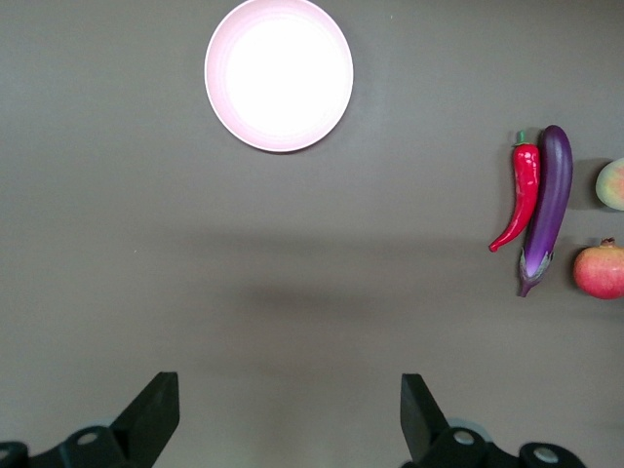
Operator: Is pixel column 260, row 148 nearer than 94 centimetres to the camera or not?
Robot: Yes.
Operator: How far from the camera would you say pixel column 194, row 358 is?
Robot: 60.8 centimetres.
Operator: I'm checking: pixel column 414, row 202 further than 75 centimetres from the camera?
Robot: No.
